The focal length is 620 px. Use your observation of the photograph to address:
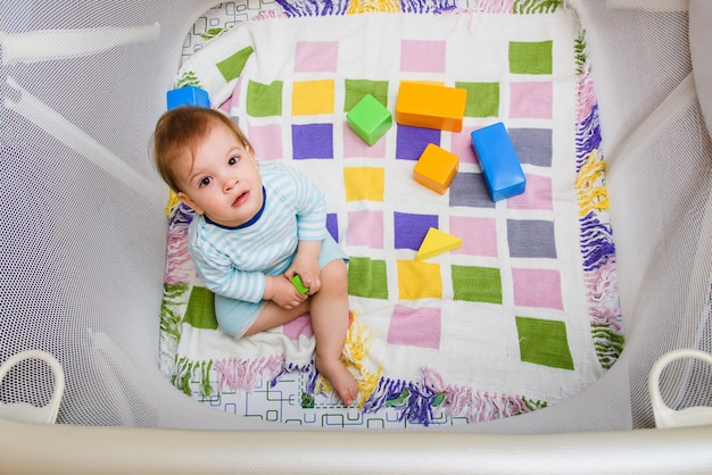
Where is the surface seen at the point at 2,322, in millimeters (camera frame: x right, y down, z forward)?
(-421, 101, 735)

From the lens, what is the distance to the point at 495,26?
123cm

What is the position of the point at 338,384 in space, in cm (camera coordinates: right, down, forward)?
(-3, 24, 100)

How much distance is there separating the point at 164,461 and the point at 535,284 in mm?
702

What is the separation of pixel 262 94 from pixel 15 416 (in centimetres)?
77

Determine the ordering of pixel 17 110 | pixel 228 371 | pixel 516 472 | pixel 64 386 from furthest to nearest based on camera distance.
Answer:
1. pixel 228 371
2. pixel 17 110
3. pixel 64 386
4. pixel 516 472

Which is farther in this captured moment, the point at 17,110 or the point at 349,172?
the point at 349,172

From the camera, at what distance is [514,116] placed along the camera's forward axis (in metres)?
1.17

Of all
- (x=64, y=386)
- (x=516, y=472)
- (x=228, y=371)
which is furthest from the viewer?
(x=228, y=371)

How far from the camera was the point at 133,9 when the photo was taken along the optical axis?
109 cm

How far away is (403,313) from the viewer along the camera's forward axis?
1.06 metres

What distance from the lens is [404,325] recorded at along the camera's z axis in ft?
3.44

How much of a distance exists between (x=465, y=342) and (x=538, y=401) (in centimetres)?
15

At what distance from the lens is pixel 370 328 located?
1.05 m

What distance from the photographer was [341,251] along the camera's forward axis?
107 cm

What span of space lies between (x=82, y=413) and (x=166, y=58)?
2.40ft

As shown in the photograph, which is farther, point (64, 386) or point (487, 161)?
point (487, 161)

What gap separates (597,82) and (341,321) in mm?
657

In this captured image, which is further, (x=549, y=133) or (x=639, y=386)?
(x=549, y=133)

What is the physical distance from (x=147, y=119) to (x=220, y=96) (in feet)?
0.56

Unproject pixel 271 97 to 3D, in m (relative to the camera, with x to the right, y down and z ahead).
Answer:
(-0.17, -0.28, 1.22)

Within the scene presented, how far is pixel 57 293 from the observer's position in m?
0.82

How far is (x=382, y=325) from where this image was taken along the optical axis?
105cm
